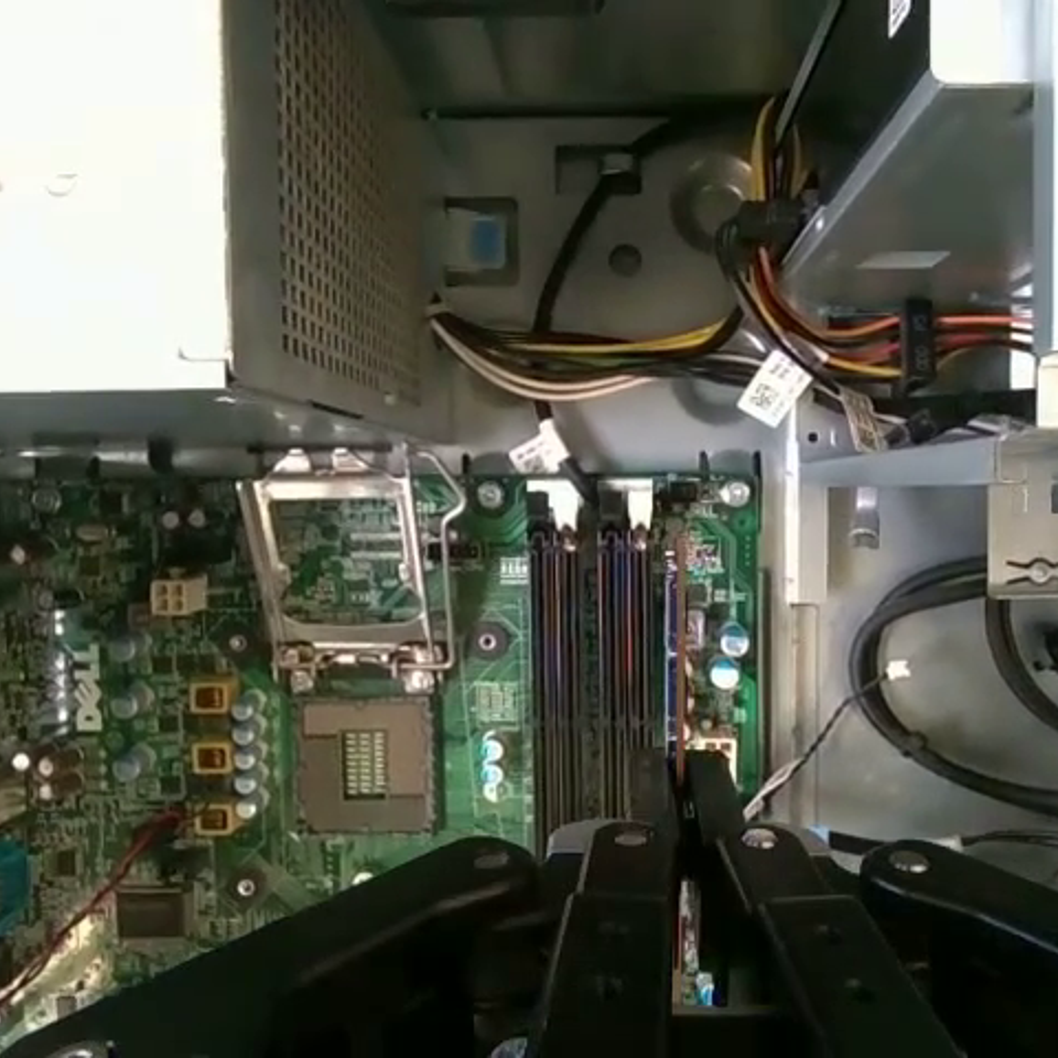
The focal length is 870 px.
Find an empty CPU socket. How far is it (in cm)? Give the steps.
Pixel: (362, 761)
Opposite edges: (300, 765), (430, 765)
Span in pixels = 430 - 300 = 130 px
True span ≈ 3.9 cm
Depth = focal length * true span / span in pixels = 870 * 3.9 / 130 = 26.1 cm
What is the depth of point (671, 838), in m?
0.119
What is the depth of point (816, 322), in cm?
23.5
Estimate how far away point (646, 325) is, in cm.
26.2
